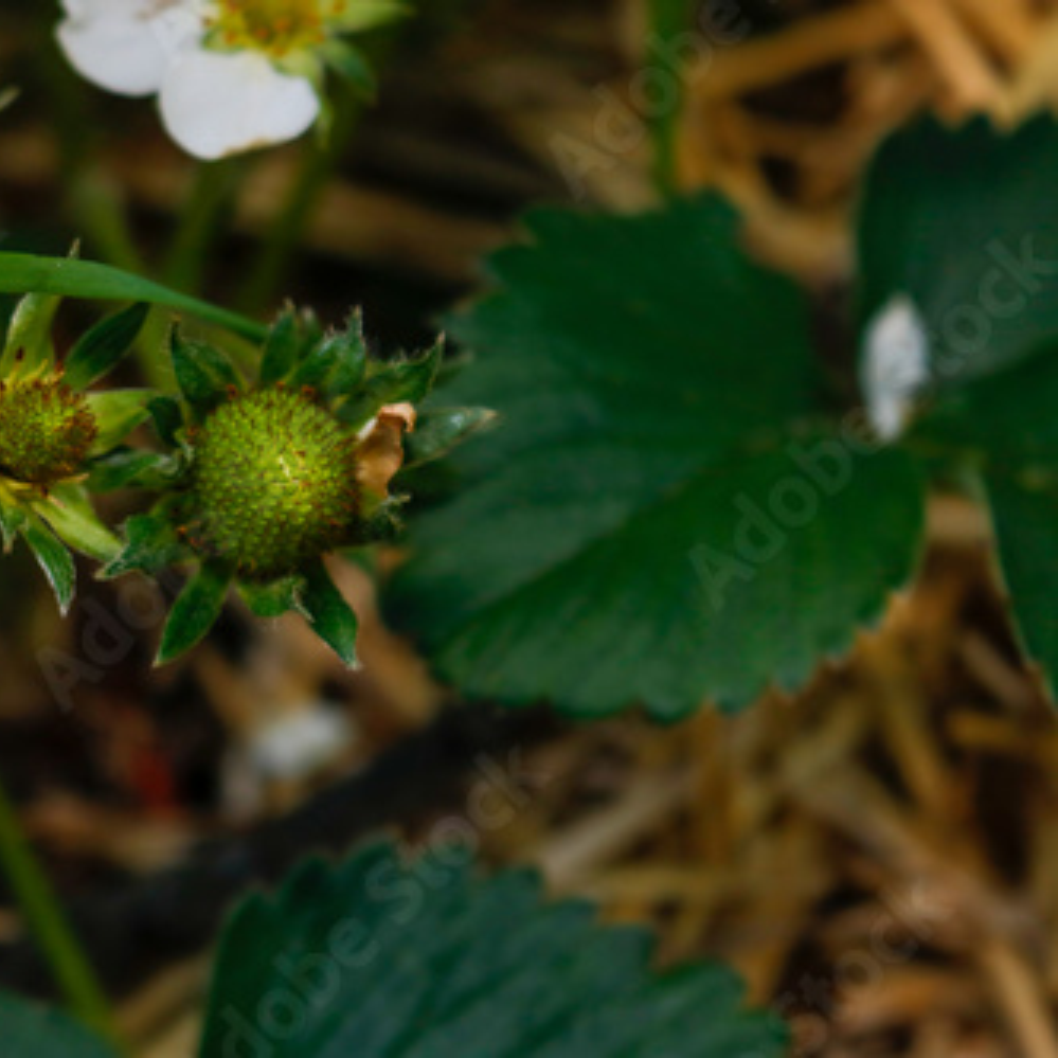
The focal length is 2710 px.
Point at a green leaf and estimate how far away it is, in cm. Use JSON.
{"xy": [649, 481], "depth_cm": 20.2}
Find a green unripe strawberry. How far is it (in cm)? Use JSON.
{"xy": [274, 481], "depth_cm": 16.3}
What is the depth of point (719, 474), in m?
0.20
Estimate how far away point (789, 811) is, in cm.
23.4
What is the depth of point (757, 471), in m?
0.20
